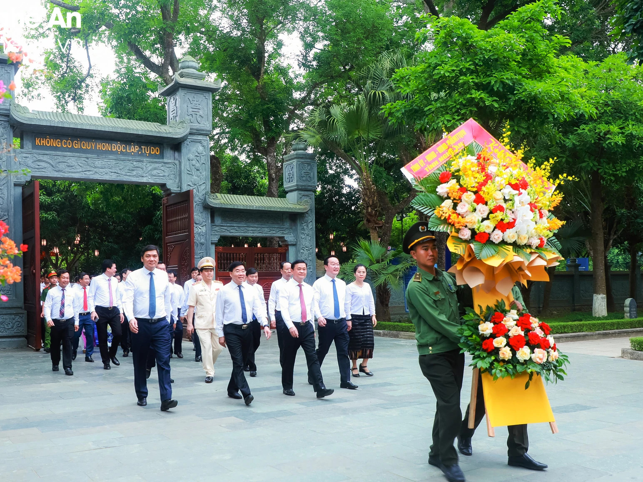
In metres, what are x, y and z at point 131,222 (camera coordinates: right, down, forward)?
(-7.17, -0.72, 23.16)

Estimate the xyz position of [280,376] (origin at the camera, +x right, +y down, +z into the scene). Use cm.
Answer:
(-59, 194, 886)

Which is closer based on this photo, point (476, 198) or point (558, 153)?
point (476, 198)

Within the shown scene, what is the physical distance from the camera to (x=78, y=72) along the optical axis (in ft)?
65.9

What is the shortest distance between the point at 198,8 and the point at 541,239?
16599mm

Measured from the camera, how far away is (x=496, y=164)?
443 centimetres

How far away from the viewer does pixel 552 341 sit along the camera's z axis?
14.5ft

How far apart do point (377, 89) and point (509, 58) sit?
395 centimetres

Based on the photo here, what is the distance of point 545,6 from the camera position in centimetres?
1197

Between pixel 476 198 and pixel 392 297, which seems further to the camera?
pixel 392 297

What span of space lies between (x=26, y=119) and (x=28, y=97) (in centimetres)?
906

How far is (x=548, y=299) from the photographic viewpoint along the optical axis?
2011 centimetres

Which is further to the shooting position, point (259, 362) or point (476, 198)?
point (259, 362)

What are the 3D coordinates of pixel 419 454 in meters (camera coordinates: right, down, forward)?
(0.75, 1.65, 4.86)

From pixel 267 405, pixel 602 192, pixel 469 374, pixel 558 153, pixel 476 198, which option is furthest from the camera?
pixel 602 192

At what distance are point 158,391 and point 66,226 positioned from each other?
1823 cm

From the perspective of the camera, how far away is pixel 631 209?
64.0 feet

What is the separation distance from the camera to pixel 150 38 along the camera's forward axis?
18.6 m

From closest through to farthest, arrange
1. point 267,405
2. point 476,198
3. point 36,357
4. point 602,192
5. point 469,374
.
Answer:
point 476,198 < point 267,405 < point 469,374 < point 36,357 < point 602,192

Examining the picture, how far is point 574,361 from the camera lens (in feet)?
34.5

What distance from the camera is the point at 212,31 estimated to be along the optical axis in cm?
1833

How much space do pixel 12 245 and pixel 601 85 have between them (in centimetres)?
1498

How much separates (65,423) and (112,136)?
8100 millimetres
